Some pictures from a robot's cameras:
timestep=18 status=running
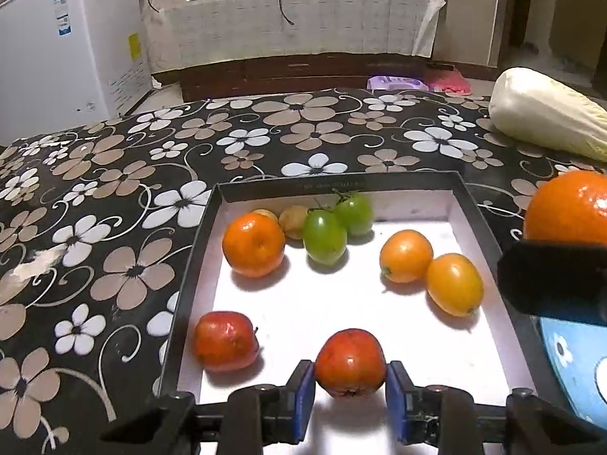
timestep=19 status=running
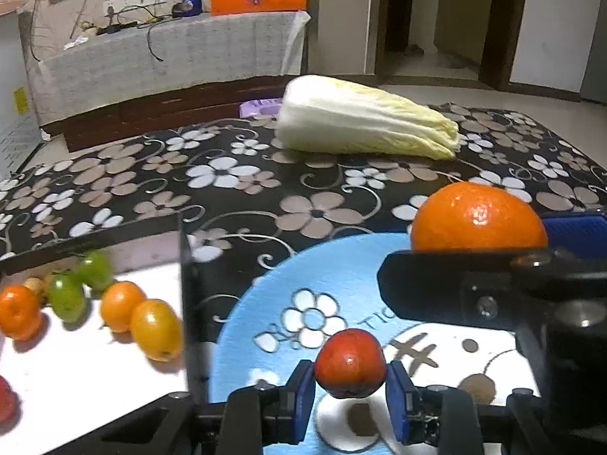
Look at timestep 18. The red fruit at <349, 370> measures 1.1 in across.
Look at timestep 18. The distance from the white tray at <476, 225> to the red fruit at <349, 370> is 5.5 in.
